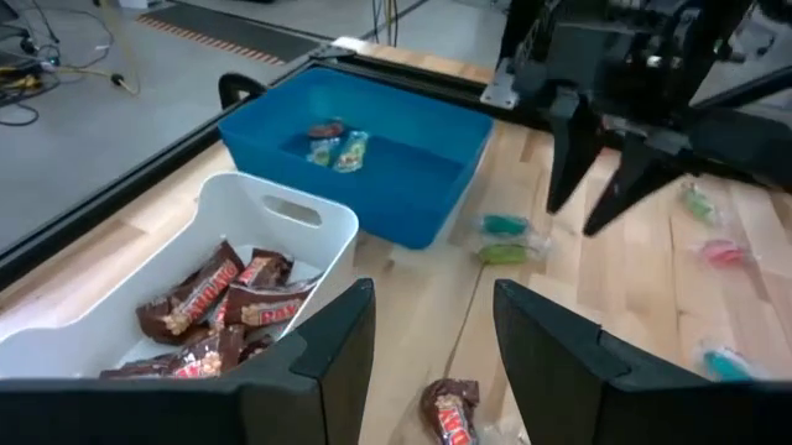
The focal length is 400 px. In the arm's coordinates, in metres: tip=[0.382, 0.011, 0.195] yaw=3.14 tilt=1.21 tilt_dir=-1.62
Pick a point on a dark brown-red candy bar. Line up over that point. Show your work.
Dark brown-red candy bar: at (449, 397)
Where the gripper would land: below the picture
Error right in the picture ≈ 0.043 m
Error up in the picture ≈ 0.059 m
Picture right, in the arm's axes = (cos(yaw), sin(yaw)) = (cos(3.14), sin(3.14)) = (-1.000, 0.002)
Picture up, in the arm's axes = (-sin(yaw), cos(yaw)) = (-0.002, -1.000)
Move = error right × picture right + error up × picture up = 0.043 × (-1.000, 0.002) + 0.059 × (-0.002, -1.000) = (-0.043, -0.059) m
Goal = tip + move = (0.382, 0.011) + (-0.043, -0.059) = (0.339, -0.048) m
Length of the move = √((-0.043)² + (-0.059)²) = 0.073 m
Lined up before the move (within 0.02 m)? 0.073 ≥ 0.02, so no
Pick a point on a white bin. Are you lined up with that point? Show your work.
White bin: at (260, 214)
Where the gripper would land: below the picture
Error right in the picture ≈ -0.116 m
Error up in the picture ≈ 0.199 m
Picture right, in the arm's axes = (cos(yaw), sin(yaw)) = (cos(3.14), sin(3.14)) = (-1.000, 0.002)
Picture up, in the arm's axes = (-sin(yaw), cos(yaw)) = (-0.002, -1.000)
Move = error right × picture right + error up × picture up = -0.116 × (-1.000, 0.002) + 0.199 × (-0.002, -1.000) = (0.116, -0.199) m
Goal = tip + move = (0.382, 0.011) + (0.116, -0.199) = (0.498, -0.188) m
Length of the move = √(0.116² + (-0.199)²) = 0.230 m
Lined up (within 0.02 m)? 0.230 ≥ 0.02, so no
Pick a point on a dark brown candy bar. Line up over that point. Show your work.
Dark brown candy bar: at (267, 271)
Where the gripper would land: below the picture
Error right in the picture ≈ -0.101 m
Error up in the picture ≈ 0.153 m
Picture right, in the arm's axes = (cos(yaw), sin(yaw)) = (cos(3.14), sin(3.14)) = (-1.000, 0.002)
Picture up, in the arm's axes = (-sin(yaw), cos(yaw)) = (-0.002, -1.000)
Move = error right × picture right + error up × picture up = -0.101 × (-1.000, 0.002) + 0.153 × (-0.002, -1.000) = (0.101, -0.153) m
Goal = tip + move = (0.382, 0.011) + (0.101, -0.153) = (0.483, -0.142) m
Length of the move = √(0.101² + (-0.153)²) = 0.183 m
Lined up before the move (within 0.02 m)? 0.183 ≥ 0.02, so no
